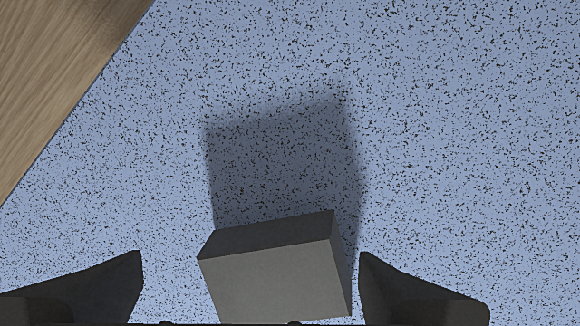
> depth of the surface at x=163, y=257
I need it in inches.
10.9 inches.
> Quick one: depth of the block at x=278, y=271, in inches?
8.9 inches.
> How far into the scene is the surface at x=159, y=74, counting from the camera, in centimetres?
23.4 centimetres.
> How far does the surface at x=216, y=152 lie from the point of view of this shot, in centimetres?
24.5 centimetres.
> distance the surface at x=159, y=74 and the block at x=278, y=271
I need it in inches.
5.1 inches.
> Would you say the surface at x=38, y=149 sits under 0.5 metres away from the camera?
No.
